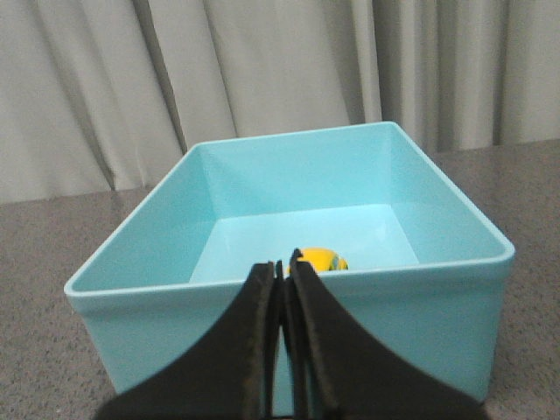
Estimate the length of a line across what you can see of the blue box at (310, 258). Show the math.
Real size ≈ 23.8 cm
Opposite edges: (94, 253), (511, 263)
Apparent size = √((511 - 94)² + (263 - 253)²) = 417 px
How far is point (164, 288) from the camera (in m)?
0.224
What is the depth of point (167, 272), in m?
0.368
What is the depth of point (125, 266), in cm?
29.8
